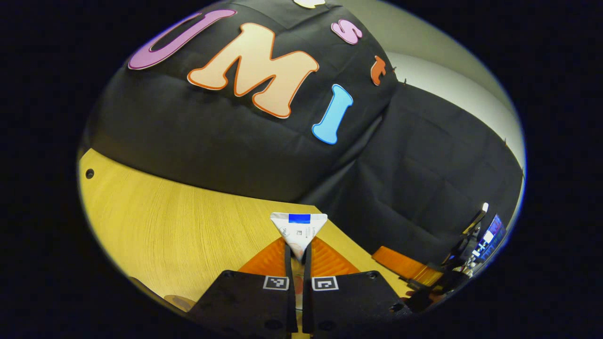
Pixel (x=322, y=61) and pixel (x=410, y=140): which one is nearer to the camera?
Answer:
pixel (x=322, y=61)
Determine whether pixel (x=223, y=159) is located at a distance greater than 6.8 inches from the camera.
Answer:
yep
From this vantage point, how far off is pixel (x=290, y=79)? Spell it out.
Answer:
fifteen inches
